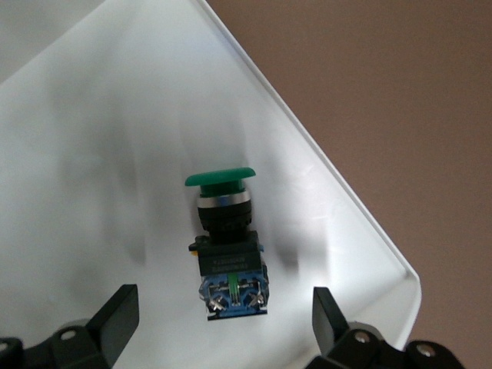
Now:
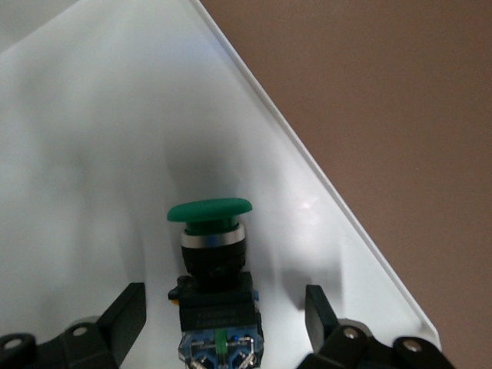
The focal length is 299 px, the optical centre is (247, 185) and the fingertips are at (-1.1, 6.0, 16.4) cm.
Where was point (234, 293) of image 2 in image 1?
[243, 244]
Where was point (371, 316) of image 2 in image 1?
[361, 265]
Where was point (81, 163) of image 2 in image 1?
[105, 149]
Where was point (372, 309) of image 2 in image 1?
[362, 259]
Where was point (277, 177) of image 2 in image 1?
[277, 150]
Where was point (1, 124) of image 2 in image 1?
[35, 120]
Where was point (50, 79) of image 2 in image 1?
[75, 79]
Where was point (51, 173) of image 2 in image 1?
[79, 159]
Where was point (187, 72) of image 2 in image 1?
[197, 66]
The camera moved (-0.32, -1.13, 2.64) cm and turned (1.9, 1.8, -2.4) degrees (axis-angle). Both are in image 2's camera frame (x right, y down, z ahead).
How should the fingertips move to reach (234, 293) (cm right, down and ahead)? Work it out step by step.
Match in image 1: (243, 244)
Lens distortion: small
With the camera's turn undone = (243, 244) rotated by (-1.9, -1.8, 2.4) degrees = (231, 254)
Shift in y = 254 − 293 = -39 px
Pixels from centre = 254 − 185 = 69 px
Depth = (focal length × move down − pixels from centre × move ahead) ÷ shift = (299 × (-1.13) − 69 × 2.64) ÷ (-39) = (-337.87 − 182.16) ÷ (-39) = -520.03 ÷ (-39) = 13.3 cm
Right of the camera = (x − centre x) × depth ÷ focal length = (234 − 247) × 13.3 ÷ 299 = -0.6 cm
Down from the camera = (y − centre y) × depth ÷ focal length = (293 − 185) × 13.3 ÷ 299 = 4.8 cm
Offset = (right, down, depth) − fingertips = (-0.6, 4.8, 13.3) − (-1.1, 6.0, 16.4) = (0.5, -1.2, -3.1) cm
Would closing now pinch that exact spot? maybe
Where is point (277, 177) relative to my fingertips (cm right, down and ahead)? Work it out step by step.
Match in image 1: (277, 150)
Lens distortion: small
With the camera's turn undone = (277, 150) rotated by (-1.9, -1.8, 2.4) degrees = (269, 161)
Shift in y = 161 − 177 = -16 px
Pixels from centre = 161 − 185 = -24 px
Depth = (focal length × move down − pixels from centre × move ahead) ÷ shift = (299 × (-1.13) − (-24) × 2.64) ÷ (-16) = (-337.87 − (-63.36)) ÷ (-16) = -274.51 ÷ (-16) = 17.2 cm
Right of the camera = (x − centre x) × depth ÷ focal length = (277 − 247) × 17.2 ÷ 299 = 1.7 cm
Down from the camera = (y − centre y) × depth ÷ focal length = (177 − 185) × 17.2 ÷ 299 = -0.5 cm
Offset = (right, down, depth) − fingertips = (1.7, -0.5, 17.2) − (-1.1, 6.0, 16.4) = (2.8, -6.5, 0.8) cm
Would closing now pinch that exact spot? no
